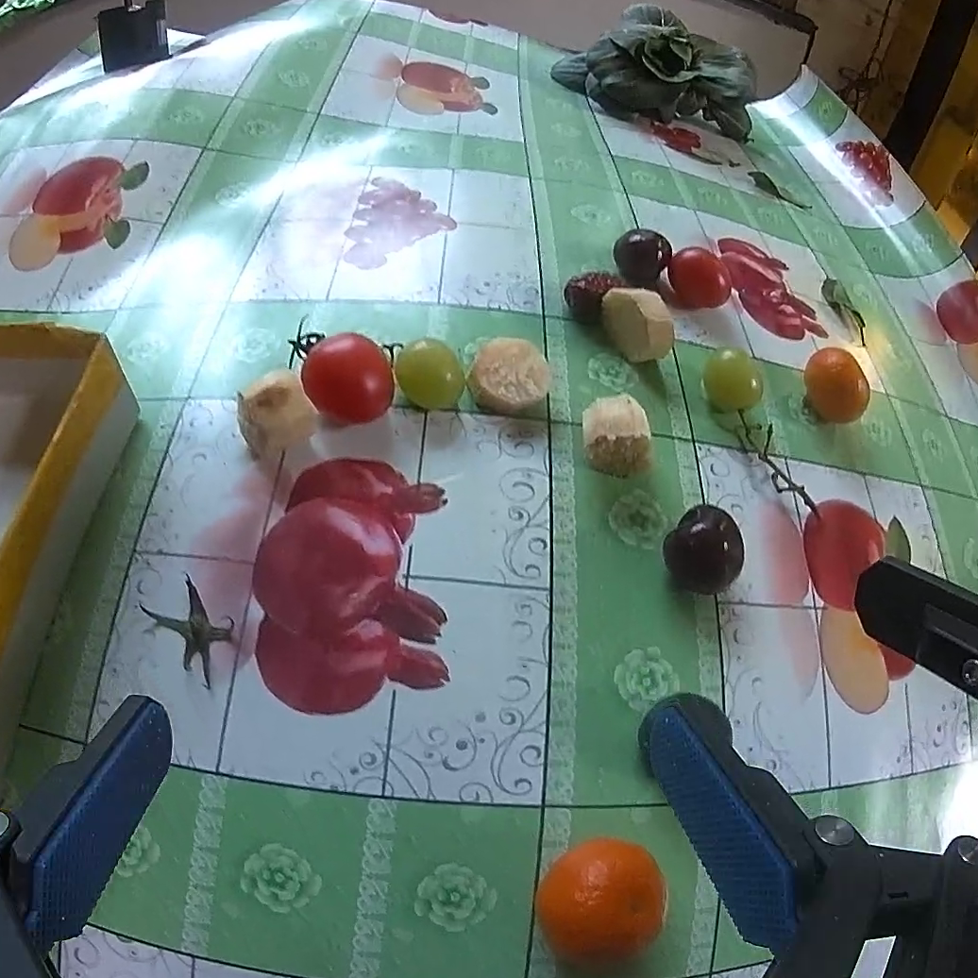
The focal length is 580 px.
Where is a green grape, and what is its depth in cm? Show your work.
Position in the image: (437, 370)
Opposite edges: (394, 377), (463, 373)
Apparent size = √((463 − 394)² + (377 − 373)²) = 69 px
Physical size ≈ 2.5 cm
Distance from the camera = focal length × physical size / apparent size = 580 × 2.5 / 69 = 21.0 cm
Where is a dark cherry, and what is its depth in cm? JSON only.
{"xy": [703, 547], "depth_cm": 16.8}
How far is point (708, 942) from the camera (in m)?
0.132
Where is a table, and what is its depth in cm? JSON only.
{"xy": [379, 838], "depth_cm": 14.9}
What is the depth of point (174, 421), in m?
0.211
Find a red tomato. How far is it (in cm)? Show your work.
Position in the image: (347, 375)
Opposite edges: (300, 379), (395, 379)
Apparent size = 395 − 300 = 95 px
Physical size ≈ 3.3 cm
Distance from the camera = focal length × physical size / apparent size = 580 × 3.3 / 95 = 20.1 cm
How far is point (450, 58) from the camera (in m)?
0.358
